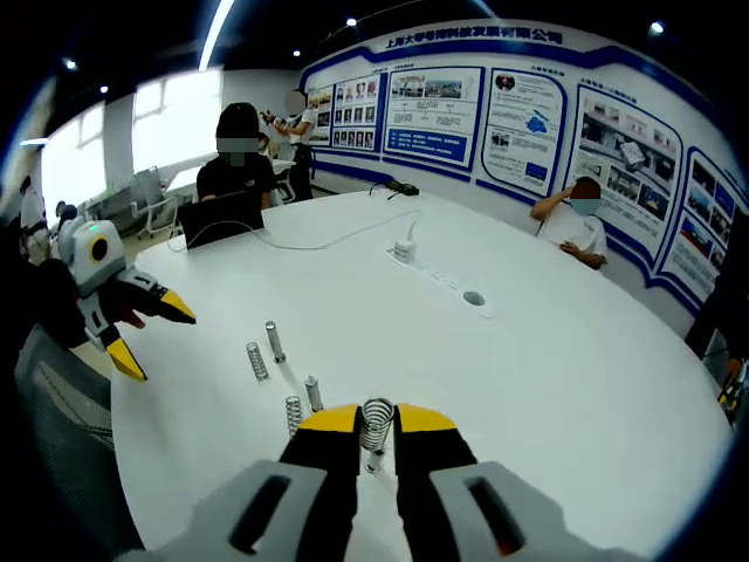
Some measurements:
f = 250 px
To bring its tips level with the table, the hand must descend 11.7 centimeters.
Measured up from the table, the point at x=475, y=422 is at 0.0 centimeters.
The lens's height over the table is 23.9 centimeters.
